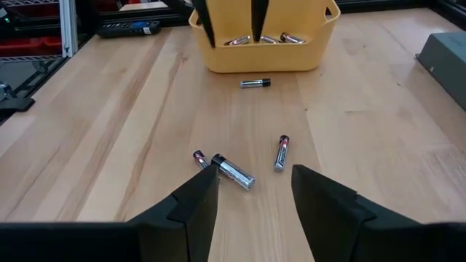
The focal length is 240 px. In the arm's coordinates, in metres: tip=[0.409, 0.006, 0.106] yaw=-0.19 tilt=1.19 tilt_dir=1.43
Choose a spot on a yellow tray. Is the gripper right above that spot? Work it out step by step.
Yellow tray: pixel (296, 17)
Going straight down, the gripper lands at: (263, 258)
Gap right in the picture ≈ 0.089 m
Gap up in the picture ≈ 0.366 m
Picture right, in the arm's axes = (cos(yaw), sin(yaw)) = (cos(-0.19), sin(-0.19)) = (0.982, -0.189)
Picture up, in the arm's axes = (-sin(yaw), cos(yaw)) = (0.189, 0.982)
Move = gap right × picture right + gap up × picture up = 0.089 × (0.982, -0.189) + 0.366 × (0.189, 0.982) = (0.157, 0.343) m
Goal = tip + move = (0.409, 0.006) + (0.157, 0.343) = (0.566, 0.349) m
Length of the move = √(0.157² + 0.343²) = 0.377 m
Lined up (within 0.02 m)? 0.377 ≥ 0.02, so no
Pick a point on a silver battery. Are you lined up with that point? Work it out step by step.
Silver battery: pixel (243, 38)
Going straight down, the gripper lands at: (263, 258)
Gap right in the picture ≈ -0.005 m
Gap up in the picture ≈ 0.351 m
Picture right, in the arm's axes = (cos(yaw), sin(yaw)) = (cos(-0.19), sin(-0.19)) = (0.982, -0.189)
Picture up, in the arm's axes = (-sin(yaw), cos(yaw)) = (0.189, 0.982)
Move = gap right × picture right + gap up × picture up = -0.005 × (0.982, -0.189) + 0.351 × (0.189, 0.982) = (0.061, 0.346) m
Goal = tip + move = (0.409, 0.006) + (0.061, 0.346) = (0.470, 0.352) m
Length of the move = √(0.061² + 0.346²) = 0.351 m
Lined up (within 0.02 m)? 0.351 ≥ 0.02, so no
